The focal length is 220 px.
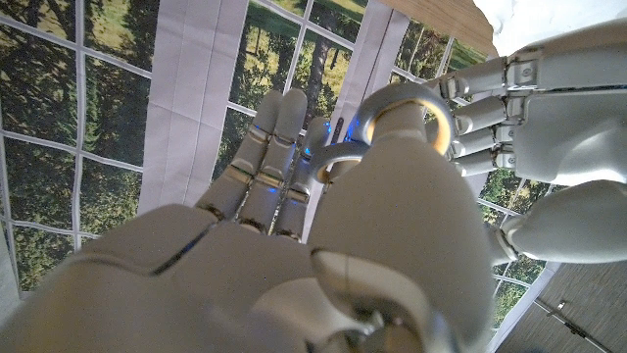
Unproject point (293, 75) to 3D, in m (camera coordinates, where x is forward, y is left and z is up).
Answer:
(0.489, 0.055, 0.225)

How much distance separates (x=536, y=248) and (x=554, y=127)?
7.8 cm

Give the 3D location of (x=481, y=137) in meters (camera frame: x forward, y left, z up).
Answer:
(0.183, -0.137, 0.035)

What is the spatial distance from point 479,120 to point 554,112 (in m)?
0.041

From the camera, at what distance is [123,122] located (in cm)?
47.3

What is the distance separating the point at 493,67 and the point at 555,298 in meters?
2.029

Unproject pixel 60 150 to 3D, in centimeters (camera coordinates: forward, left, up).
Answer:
(47.8, 56.4, 6.7)

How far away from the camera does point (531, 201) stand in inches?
26.71

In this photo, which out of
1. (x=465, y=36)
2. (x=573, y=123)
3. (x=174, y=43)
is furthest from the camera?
(x=465, y=36)

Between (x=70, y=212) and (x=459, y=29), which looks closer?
(x=459, y=29)

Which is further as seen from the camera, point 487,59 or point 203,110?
point 487,59

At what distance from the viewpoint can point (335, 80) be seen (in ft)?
1.641

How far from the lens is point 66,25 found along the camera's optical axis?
409mm

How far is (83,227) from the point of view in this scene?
0.539 meters

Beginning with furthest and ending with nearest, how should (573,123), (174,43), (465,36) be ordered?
1. (465,36)
2. (174,43)
3. (573,123)

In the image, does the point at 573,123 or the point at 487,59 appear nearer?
the point at 573,123

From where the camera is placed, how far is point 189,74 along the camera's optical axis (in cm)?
46.2

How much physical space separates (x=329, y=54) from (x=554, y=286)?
1989mm

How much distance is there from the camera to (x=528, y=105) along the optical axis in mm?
156

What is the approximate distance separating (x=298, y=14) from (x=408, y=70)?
0.272 metres

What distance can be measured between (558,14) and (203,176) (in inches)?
27.53

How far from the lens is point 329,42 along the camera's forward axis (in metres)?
0.478

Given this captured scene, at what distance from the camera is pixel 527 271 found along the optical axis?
0.753 metres
